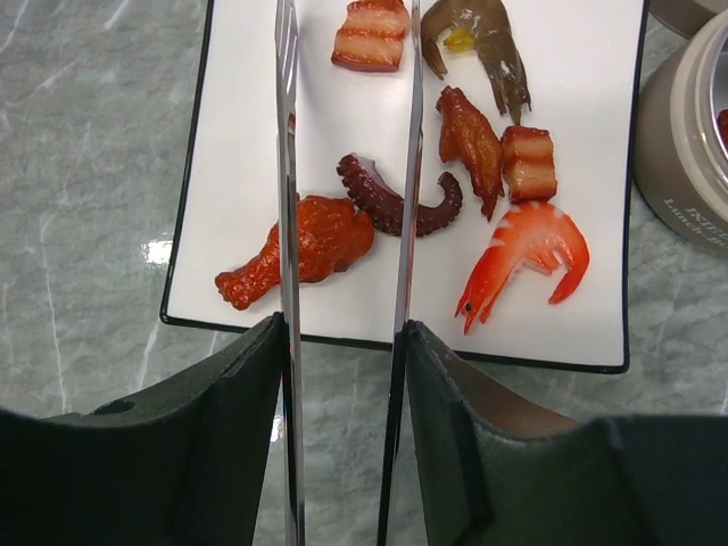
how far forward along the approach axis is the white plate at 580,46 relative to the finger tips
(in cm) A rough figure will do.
approximately 15 centimeters
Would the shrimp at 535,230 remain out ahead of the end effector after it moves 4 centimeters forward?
yes
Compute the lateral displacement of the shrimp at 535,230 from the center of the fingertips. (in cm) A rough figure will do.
9 centimeters to the right
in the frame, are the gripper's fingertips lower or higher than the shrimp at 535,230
lower
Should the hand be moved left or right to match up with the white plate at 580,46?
right
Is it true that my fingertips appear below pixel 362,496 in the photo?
no
